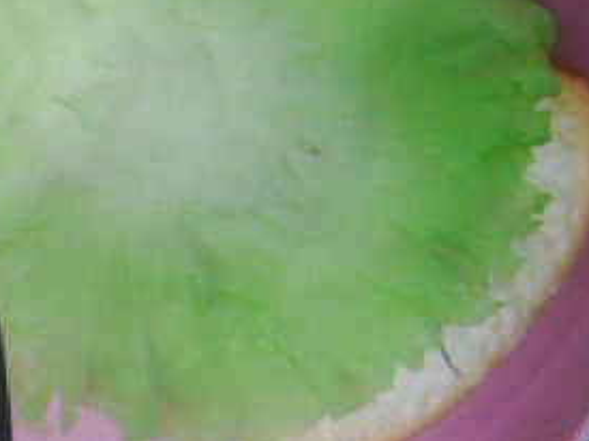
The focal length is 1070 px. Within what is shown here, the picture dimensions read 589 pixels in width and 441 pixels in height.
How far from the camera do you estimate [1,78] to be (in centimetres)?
17.2

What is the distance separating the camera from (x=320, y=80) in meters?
0.178

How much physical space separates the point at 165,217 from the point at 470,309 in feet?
0.188

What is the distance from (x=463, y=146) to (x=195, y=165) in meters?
0.046

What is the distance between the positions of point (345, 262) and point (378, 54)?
0.038m

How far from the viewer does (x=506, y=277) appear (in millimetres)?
195

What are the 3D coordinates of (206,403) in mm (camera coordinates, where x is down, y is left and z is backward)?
(32, 15, -197)

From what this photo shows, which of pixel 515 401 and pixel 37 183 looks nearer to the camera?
pixel 37 183

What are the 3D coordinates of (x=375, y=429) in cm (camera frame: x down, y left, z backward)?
(3.9, -1.5, -20.5)

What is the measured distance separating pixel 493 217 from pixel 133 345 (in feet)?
0.217

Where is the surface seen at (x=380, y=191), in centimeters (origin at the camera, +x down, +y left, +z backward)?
(-0.5, -1.5, -18.6)

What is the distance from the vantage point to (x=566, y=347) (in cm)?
20.4

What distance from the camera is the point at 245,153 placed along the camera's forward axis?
0.594 ft

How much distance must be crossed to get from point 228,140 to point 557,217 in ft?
0.202

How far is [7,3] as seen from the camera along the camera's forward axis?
0.553ft

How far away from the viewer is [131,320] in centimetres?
18.7

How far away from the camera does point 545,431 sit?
0.668ft

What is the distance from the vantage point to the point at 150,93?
17.6cm

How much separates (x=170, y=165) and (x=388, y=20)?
4.4 centimetres

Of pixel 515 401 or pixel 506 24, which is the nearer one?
pixel 506 24
